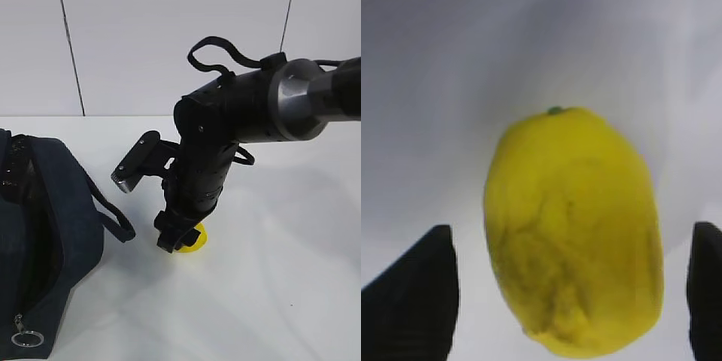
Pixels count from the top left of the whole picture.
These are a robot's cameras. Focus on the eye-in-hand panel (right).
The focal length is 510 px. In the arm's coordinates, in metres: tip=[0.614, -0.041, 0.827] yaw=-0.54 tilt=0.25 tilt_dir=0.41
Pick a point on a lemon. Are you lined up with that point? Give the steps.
Lemon: pixel (572, 202)
Where the gripper would land: (569, 252)
Error right in the picture ≈ 0.002 m
Error up in the picture ≈ 0.013 m
Picture right, in the arm's axes = (cos(yaw), sin(yaw)) = (cos(-0.54), sin(-0.54)) = (0.858, -0.514)
Picture up, in the arm's axes = (-sin(yaw), cos(yaw)) = (0.514, 0.858)
Move = error right × picture right + error up × picture up = 0.002 × (0.858, -0.514) + 0.013 × (0.514, 0.858) = (0.008, 0.010) m
Goal = tip + move = (0.614, -0.041) + (0.008, 0.010) = (0.622, -0.031) m
Distance to move = √(0.008² + 0.010²) = 0.013 m
Lined up (within 0.02 m)? 0.013 < 0.02, so yes
